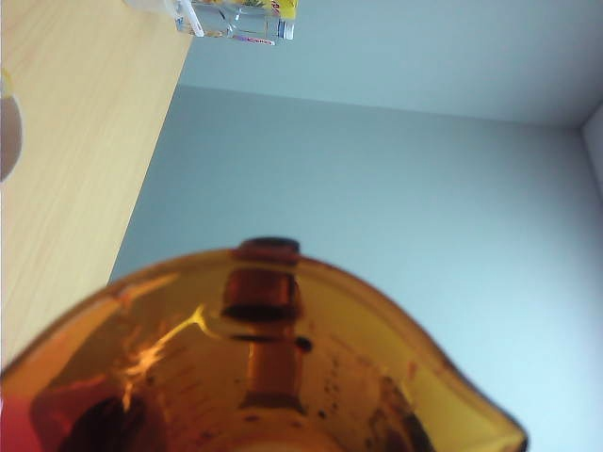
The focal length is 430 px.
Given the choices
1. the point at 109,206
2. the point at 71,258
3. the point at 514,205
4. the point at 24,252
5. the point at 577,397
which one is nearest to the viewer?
the point at 24,252

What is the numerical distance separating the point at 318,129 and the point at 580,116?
1.520 meters

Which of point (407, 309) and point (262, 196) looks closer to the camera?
point (407, 309)

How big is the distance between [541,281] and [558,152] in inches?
33.82

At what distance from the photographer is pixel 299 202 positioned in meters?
2.191

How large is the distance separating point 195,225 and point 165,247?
6.85 inches

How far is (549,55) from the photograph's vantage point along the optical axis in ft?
7.182

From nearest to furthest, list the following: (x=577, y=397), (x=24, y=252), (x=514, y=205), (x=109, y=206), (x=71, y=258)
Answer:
1. (x=24, y=252)
2. (x=71, y=258)
3. (x=109, y=206)
4. (x=577, y=397)
5. (x=514, y=205)

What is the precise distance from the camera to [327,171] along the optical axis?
2.310m

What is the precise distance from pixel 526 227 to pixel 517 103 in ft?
2.486

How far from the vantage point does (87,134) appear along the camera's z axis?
0.568m

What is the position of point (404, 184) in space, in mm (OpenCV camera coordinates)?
(525, -218, 2301)

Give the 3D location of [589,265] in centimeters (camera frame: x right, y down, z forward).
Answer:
(138.3, 19.8, 210.8)

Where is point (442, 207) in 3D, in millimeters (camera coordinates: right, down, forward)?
(705, -89, 2234)

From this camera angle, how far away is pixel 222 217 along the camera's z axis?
2113mm

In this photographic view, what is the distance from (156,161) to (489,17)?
1.795 m

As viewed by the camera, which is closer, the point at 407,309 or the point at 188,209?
the point at 407,309

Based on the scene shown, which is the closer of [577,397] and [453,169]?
[577,397]

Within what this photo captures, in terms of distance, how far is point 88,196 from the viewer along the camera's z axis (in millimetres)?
589

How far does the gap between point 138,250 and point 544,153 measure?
2235mm

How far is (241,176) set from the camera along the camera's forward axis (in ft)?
7.399

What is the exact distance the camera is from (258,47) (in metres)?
2.304

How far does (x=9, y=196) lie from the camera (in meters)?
0.430
